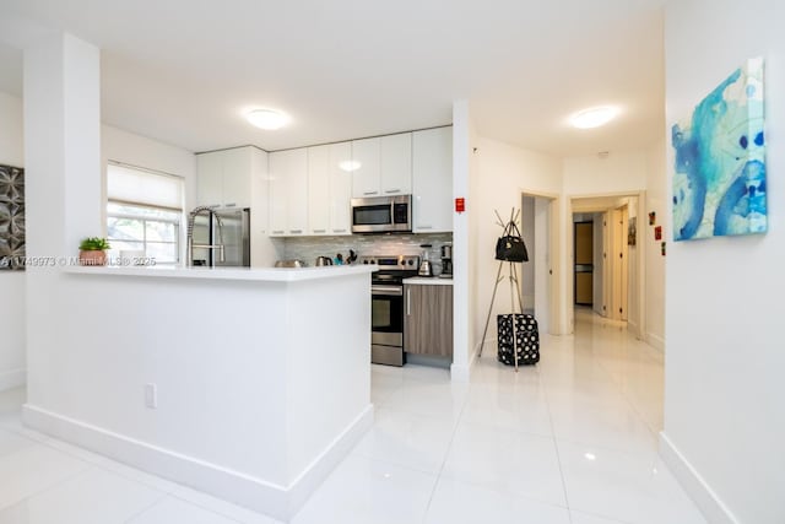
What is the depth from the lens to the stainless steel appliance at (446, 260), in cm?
380.3
